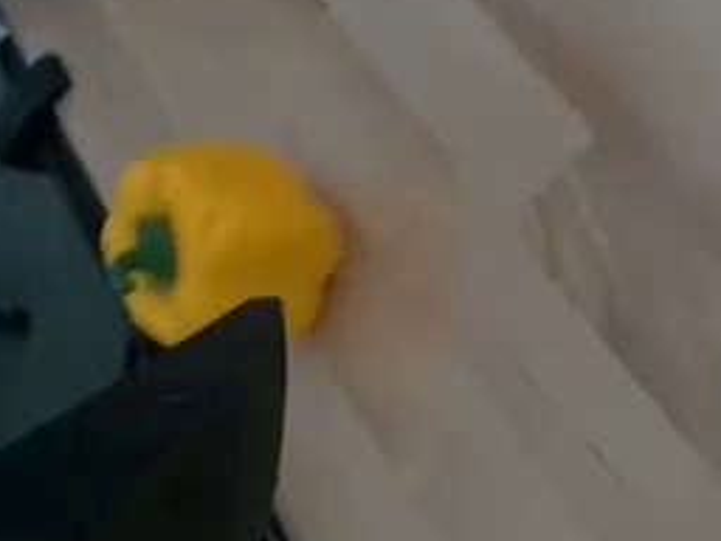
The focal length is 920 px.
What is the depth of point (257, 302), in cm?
10.8
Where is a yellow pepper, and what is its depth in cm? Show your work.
Pixel: (218, 229)
Endpoints: (102, 249), (338, 233)
Apparent size = √((338 − 102)² + (249 − 233)²) = 237 px
Actual size ≈ 8.4 cm
Depth = focal length × actual size ÷ apparent size = 920 × 8.4 ÷ 237 = 32.6 cm
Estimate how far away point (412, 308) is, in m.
0.34
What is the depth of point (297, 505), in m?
0.35
